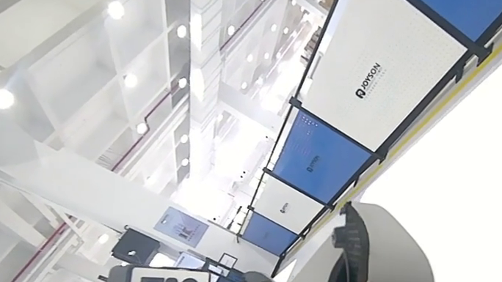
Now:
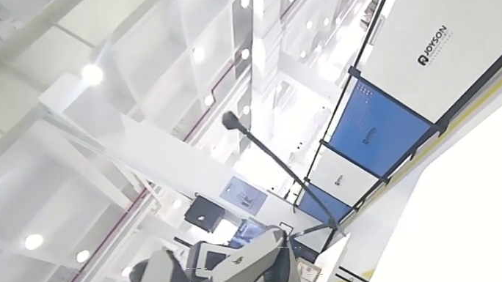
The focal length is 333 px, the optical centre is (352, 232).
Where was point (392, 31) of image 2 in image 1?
[329, 67]
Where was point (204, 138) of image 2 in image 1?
[136, 167]
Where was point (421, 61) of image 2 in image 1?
[359, 94]
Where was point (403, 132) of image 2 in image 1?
[345, 160]
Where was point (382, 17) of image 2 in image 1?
[319, 53]
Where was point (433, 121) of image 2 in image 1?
[373, 149]
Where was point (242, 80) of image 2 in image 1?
[179, 109]
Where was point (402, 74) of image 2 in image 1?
[341, 106]
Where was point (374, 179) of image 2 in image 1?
[320, 206]
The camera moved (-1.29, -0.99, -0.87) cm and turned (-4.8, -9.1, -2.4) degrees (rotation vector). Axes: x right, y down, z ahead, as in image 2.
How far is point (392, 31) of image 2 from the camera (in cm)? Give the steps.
In image 1: (329, 67)
Lens distortion: small
Without the rotation = (329, 67) rotated by (4.8, 9.1, 2.4) degrees = (390, 30)
Shift in x = 390 − 392 = -2 px, too small to triangulate
Depth by eye ≈ 262.9 cm
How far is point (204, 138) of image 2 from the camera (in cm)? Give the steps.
In image 1: (136, 167)
Lens distortion: too large to triangulate
Depth by eye ≈ 661.2 cm
